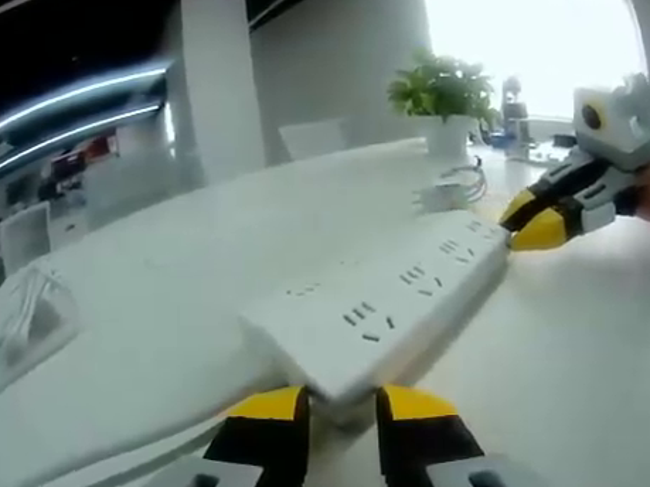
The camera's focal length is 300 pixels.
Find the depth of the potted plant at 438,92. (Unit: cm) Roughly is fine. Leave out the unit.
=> 76
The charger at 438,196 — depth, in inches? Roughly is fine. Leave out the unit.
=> 13
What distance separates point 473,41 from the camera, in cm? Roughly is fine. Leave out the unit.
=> 164
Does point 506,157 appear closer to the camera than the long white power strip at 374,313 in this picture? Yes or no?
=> no
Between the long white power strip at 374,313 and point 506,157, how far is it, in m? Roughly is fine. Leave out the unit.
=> 0.78
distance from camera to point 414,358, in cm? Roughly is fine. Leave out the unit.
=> 13
